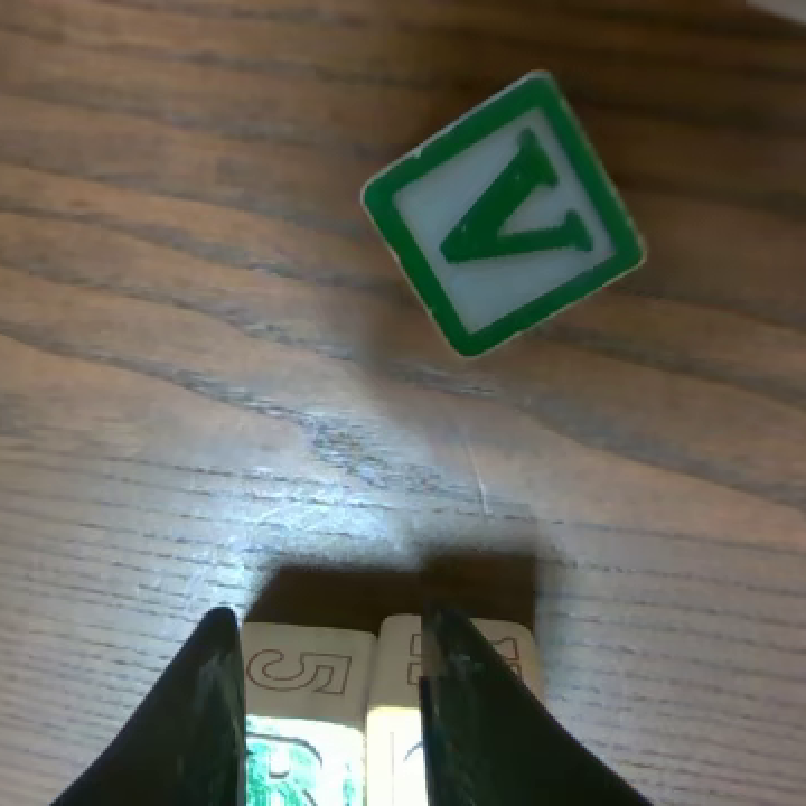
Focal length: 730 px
1. Would the gripper, opening to 0.01 m, be too small for the green block near x=498, y=209? Return a boolean.
True
2. With respect to the image's vertical axis, is the pale yellow-faced cube near x=392, y=717 displaced down or up from the green block near x=498, y=209?
down
